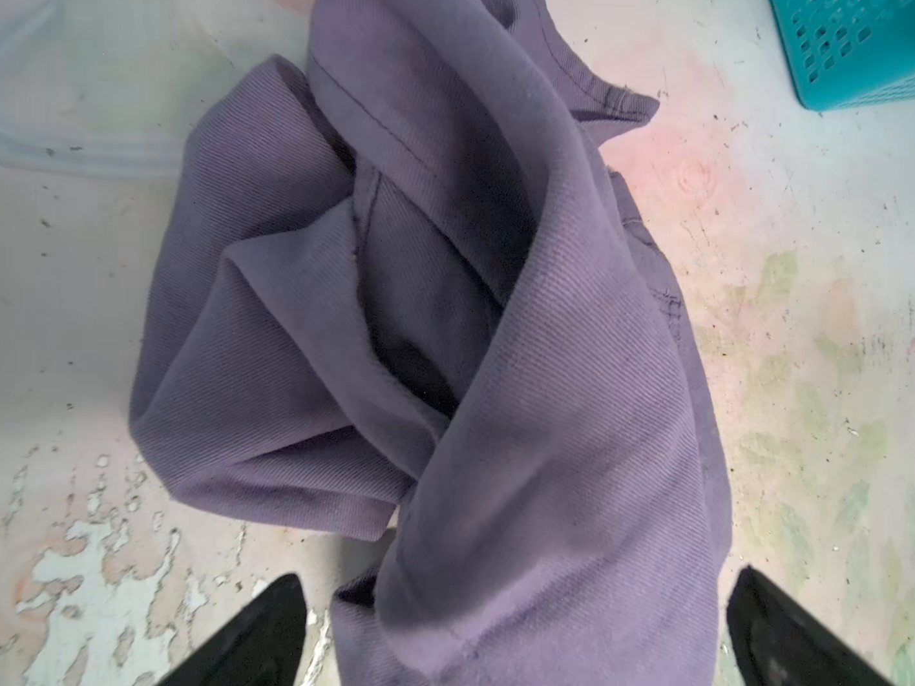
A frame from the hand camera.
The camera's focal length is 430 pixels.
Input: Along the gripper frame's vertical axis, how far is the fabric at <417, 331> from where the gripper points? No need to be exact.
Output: 0.03 m up
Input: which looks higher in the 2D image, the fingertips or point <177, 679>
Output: The fingertips
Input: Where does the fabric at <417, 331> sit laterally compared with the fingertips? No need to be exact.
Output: 0.03 m left
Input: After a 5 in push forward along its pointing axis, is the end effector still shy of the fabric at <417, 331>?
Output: No
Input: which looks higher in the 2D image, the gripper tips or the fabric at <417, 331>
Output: The fabric at <417, 331>
